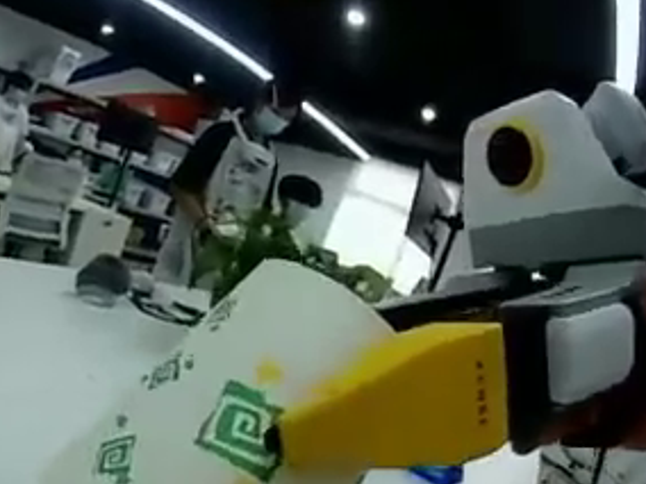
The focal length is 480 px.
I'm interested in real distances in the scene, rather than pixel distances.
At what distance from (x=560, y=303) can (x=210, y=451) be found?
0.09m

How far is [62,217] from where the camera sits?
2874 millimetres

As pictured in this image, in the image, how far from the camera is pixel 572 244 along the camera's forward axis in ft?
0.53

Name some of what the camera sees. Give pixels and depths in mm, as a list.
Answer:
- green-printed paper cup (194, 471): 80 mm

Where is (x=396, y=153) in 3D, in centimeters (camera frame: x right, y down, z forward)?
(100.0, -118.8, 630.4)

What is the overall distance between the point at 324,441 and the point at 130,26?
5.85m

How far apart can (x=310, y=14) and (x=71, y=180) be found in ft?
8.24

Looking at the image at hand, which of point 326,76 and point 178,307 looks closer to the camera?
point 178,307

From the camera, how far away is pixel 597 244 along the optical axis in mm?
153

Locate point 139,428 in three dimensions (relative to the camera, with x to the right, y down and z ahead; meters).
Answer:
(-0.036, 0.037, 0.086)

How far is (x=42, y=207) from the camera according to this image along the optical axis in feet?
8.95

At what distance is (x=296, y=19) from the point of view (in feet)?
13.61

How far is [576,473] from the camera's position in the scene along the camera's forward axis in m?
3.93

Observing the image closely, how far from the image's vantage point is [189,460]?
0.265ft

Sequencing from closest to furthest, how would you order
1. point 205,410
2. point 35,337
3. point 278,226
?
point 205,410 → point 35,337 → point 278,226

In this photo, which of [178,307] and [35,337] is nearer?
[35,337]

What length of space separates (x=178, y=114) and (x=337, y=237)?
8.876 feet

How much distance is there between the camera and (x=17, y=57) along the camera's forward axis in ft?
13.94
